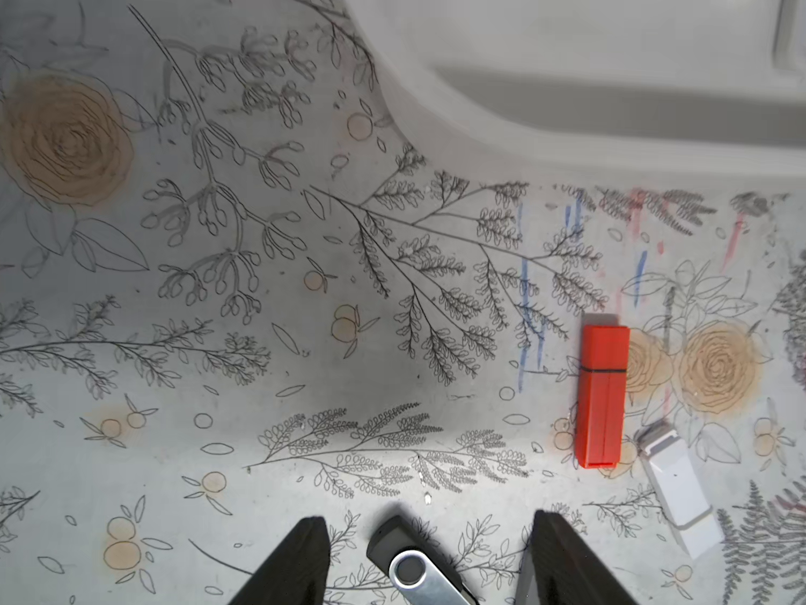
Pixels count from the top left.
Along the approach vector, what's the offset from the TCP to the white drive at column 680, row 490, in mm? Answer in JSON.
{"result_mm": 45}
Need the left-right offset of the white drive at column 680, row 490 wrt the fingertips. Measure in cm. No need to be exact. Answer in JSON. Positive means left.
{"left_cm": -11}
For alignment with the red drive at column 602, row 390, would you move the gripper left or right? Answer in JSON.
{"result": "right"}
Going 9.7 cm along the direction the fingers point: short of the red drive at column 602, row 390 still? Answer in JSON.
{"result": false}
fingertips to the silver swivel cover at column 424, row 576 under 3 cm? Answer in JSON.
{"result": false}
